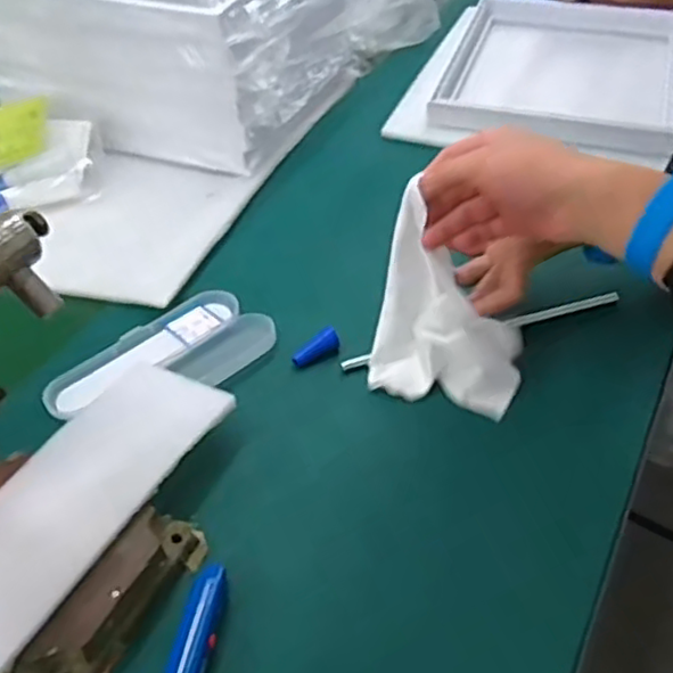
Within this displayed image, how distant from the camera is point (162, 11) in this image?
695 millimetres

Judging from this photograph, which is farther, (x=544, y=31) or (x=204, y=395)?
(x=544, y=31)

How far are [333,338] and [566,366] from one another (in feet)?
0.60

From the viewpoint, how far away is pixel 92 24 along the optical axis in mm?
736

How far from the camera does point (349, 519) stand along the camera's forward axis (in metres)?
0.48

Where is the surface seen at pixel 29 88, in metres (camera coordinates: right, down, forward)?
(-0.339, -0.268, 0.827)

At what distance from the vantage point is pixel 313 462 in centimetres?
50.6

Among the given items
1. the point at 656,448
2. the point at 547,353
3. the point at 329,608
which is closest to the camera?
the point at 329,608

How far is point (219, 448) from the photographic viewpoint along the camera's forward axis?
52.6cm

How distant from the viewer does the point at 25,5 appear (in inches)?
29.55

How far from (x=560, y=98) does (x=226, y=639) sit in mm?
685

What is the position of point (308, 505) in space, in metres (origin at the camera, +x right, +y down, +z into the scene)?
(-0.020, 0.114, 0.483)

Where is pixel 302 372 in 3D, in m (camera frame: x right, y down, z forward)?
(-0.028, 0.031, 0.580)

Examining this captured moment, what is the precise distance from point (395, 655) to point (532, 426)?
7.67 inches

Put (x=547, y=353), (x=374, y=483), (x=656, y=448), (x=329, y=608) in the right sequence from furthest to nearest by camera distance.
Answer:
(x=656, y=448)
(x=547, y=353)
(x=374, y=483)
(x=329, y=608)

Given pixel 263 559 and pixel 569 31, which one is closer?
pixel 263 559

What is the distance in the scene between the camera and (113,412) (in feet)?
1.61

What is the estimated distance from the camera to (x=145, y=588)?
43.4 cm

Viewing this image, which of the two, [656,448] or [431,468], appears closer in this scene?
[431,468]

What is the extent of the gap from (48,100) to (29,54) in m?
0.05

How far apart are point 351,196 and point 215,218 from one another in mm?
170

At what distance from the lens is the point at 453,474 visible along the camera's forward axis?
1.652ft

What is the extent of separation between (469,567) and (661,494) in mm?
888
